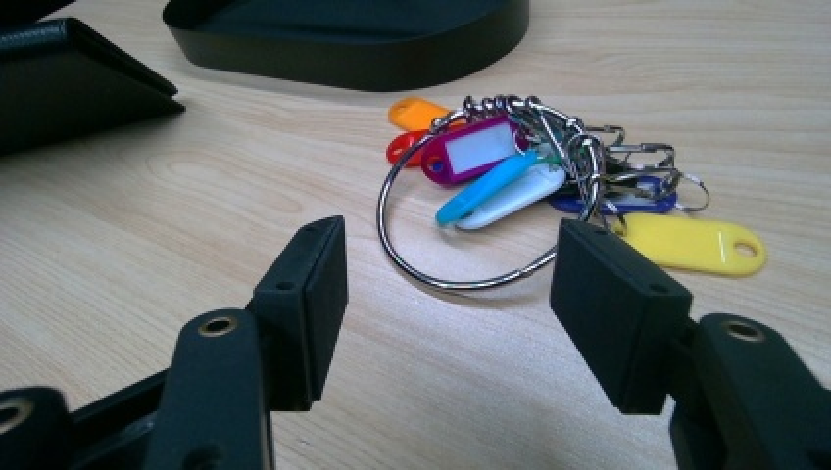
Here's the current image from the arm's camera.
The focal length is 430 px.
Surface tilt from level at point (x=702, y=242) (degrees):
7 degrees
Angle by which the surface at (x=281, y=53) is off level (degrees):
90 degrees
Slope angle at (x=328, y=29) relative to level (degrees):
0 degrees
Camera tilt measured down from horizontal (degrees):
49 degrees
